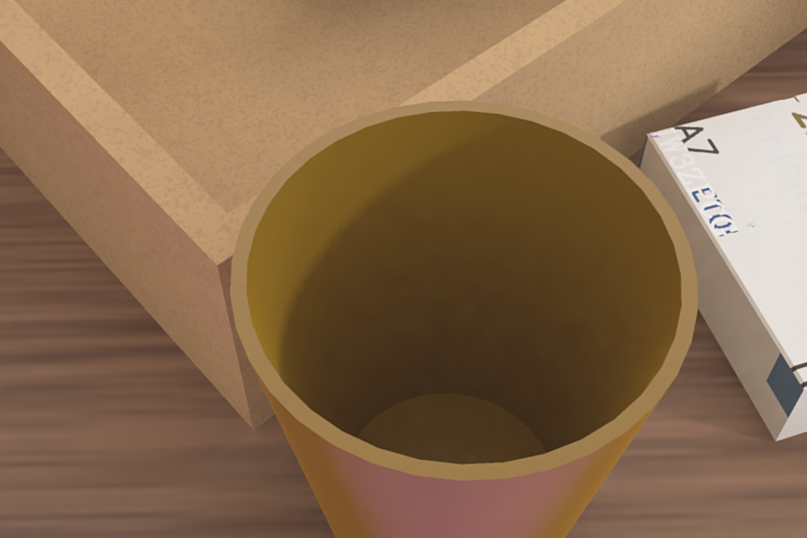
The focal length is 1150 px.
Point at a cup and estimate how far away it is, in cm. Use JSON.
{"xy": [461, 317], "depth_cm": 29.1}
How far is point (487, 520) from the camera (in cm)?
21.5
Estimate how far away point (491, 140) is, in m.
0.249
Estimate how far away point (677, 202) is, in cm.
32.9
